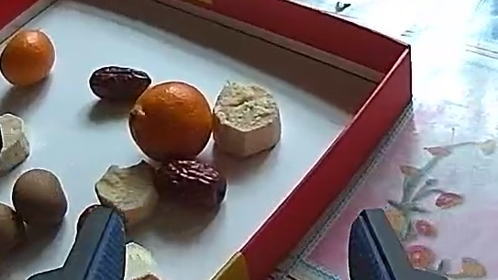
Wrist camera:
Prompt: If the camera were level and pointing due south, would the red-rimmed white tray located at x=338, y=78 be toward the east or west?
Response: west

Prompt: If this photo were rotated 360 degrees, which side would the red-rimmed white tray located at x=338, y=78 be on, left or right?
Response: right

